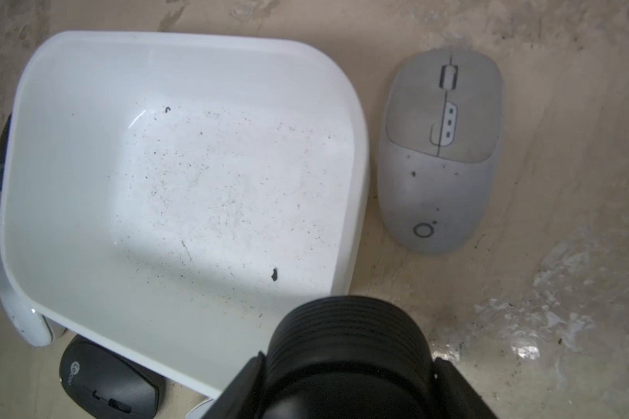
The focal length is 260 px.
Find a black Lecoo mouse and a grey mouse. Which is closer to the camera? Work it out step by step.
Black Lecoo mouse: at (345, 381), depth ~ 7.1 cm
Grey mouse: at (440, 156), depth ~ 13.1 cm
Depths: 7.1 < 13.1
Closer to the camera: black Lecoo mouse
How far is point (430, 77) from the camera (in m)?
0.14
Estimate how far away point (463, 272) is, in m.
0.17
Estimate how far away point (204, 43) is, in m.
0.14
